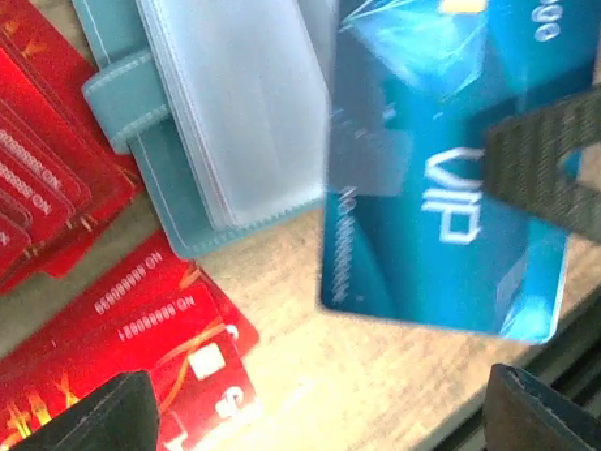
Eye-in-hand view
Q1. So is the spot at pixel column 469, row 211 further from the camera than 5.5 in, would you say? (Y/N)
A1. N

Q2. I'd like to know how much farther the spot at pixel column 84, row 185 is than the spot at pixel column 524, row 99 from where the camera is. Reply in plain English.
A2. Subtracting the depth of the spot at pixel column 524, row 99 from that of the spot at pixel column 84, row 185 gives 2.4 in.

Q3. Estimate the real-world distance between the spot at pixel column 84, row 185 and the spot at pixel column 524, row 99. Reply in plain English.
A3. Going straight from the spot at pixel column 84, row 185 to the spot at pixel column 524, row 99 covers 5.1 in.

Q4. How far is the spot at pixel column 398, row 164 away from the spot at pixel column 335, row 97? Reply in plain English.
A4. The spot at pixel column 398, row 164 and the spot at pixel column 335, row 97 are 0.8 in apart.

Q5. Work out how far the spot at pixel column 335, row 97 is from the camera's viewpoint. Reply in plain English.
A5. The picture puts the spot at pixel column 335, row 97 at a depth of 4.4 in.

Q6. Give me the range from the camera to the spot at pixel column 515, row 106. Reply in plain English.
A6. Relative to the camera, the spot at pixel column 515, row 106 sits at a depth of 4.0 in.

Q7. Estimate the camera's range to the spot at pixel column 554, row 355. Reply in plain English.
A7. From the lens, the spot at pixel column 554, row 355 is about 9.7 in away.

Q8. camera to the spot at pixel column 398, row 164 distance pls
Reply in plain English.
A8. The spot at pixel column 398, row 164 has a depth from the camera of 4.3 in.

